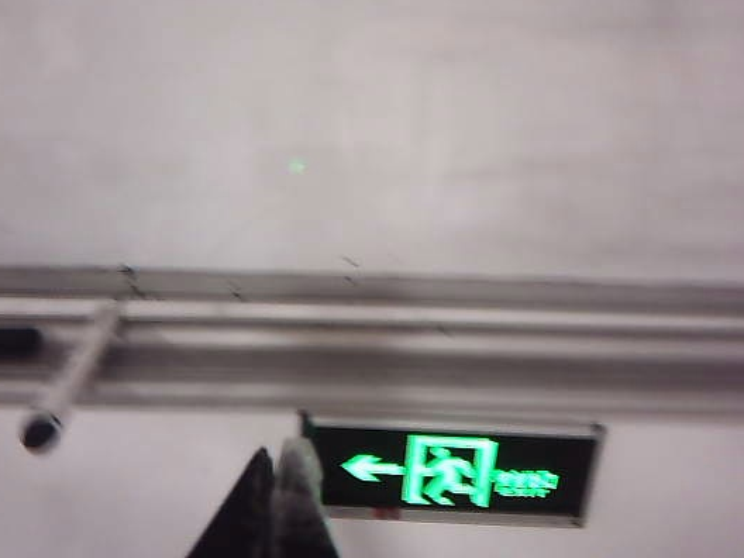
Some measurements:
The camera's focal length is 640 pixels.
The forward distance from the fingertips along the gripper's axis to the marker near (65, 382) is 6.1 in.
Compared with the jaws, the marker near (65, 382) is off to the left.
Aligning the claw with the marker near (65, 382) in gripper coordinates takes 4.7 in to the left and 5.7 in down.
